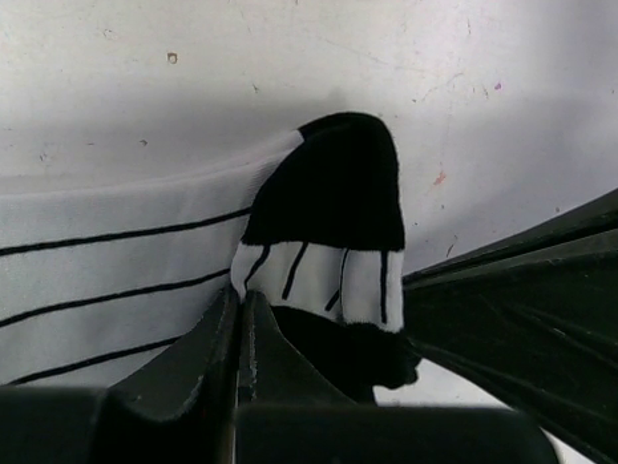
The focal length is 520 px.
In the actual world, the spot at pixel column 512, row 0 is how far from the spot at pixel column 554, row 32? No need to be exact.
My estimate is 27 mm.
The spot at pixel column 379, row 309 farther than the spot at pixel column 93, row 0 by? No need to be exact.
That's about 39 mm.
What's the z-distance of the spot at pixel column 578, row 105 from the camera? No need to be exact.
Close to 225 mm.
If I'm looking through this camera, how far away is the spot at pixel column 512, row 0? No need to be exact.
192 mm from the camera.
How much distance separates the camera from the spot at pixel column 202, row 208? No need to be exact.
It's about 139 mm away.
Which object has the greater depth, the spot at pixel column 554, row 32 or the spot at pixel column 309, row 64?
That would be the spot at pixel column 554, row 32.
Measure how far the spot at pixel column 309, row 64 and the spot at pixel column 578, row 105 are from each other. No need to be exact.
approx 132 mm
